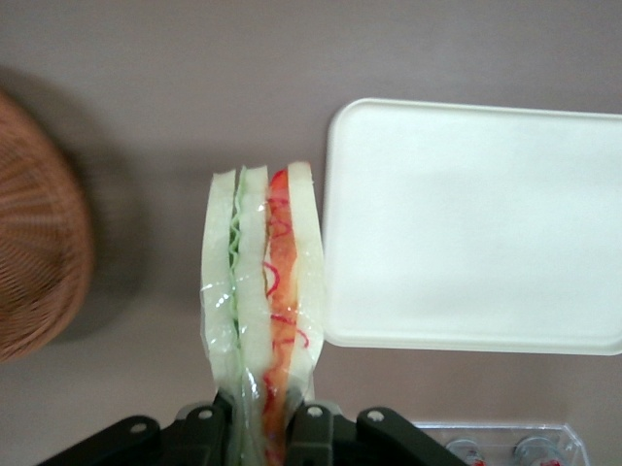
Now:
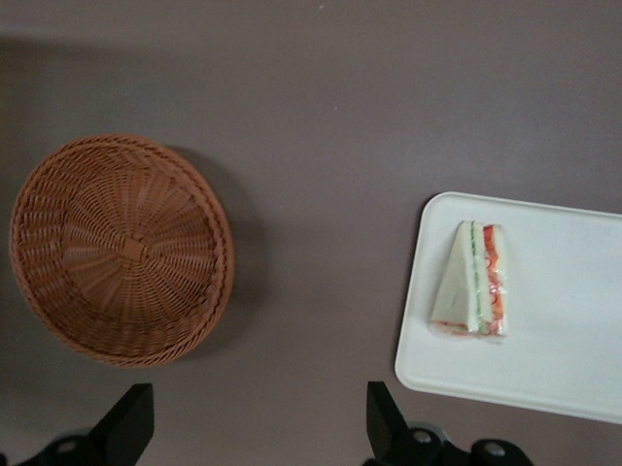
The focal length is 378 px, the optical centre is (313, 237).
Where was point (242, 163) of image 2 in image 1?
[78, 78]
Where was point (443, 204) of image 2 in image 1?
[358, 116]
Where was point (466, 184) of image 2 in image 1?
[387, 86]
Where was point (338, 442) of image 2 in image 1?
hidden
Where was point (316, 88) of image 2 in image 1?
out of view
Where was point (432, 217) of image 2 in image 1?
[345, 135]
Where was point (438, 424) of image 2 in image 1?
[374, 378]
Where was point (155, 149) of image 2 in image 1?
out of view
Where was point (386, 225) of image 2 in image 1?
[287, 150]
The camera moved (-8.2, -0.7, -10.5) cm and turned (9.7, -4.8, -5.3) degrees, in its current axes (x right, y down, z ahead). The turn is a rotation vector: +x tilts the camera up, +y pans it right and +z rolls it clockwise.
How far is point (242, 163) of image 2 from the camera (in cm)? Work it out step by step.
Same point in image 1: (78, 78)
Lens distortion: small
Corrected for the turn = (78, 78) rotated by (-9.7, 4.8, 5.3) degrees = (142, 137)
Disparity in x = 142 - 242 = -100 px
Pixels from centre = 142 - 313 = -171 px
Depth = (focal length * move right - pixels from centre * move ahead) / disparity = (378 * (-8.2) - (-171) * (-10.5)) / (-100) = (-3099.6 - 1795.5) / (-100) = -4895.1 / (-100) = 49.0 cm
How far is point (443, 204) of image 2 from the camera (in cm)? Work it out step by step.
Same point in image 1: (358, 116)
Lens distortion: small
Corrected for the turn = (358, 116) rotated by (-9.7, 4.8, 5.3) degrees = (396, 188)
Disparity in x = 396 - 443 = -47 px
Pixels from centre = 396 - 313 = 83 px
Depth = (focal length * move right - pixels from centre * move ahead) / disparity = (378 * (-8.2) - 83 * (-10.5)) / (-47) = (-3099.6 - (-871.5)) / (-47) = -2228.1 / (-47) = 47.4 cm
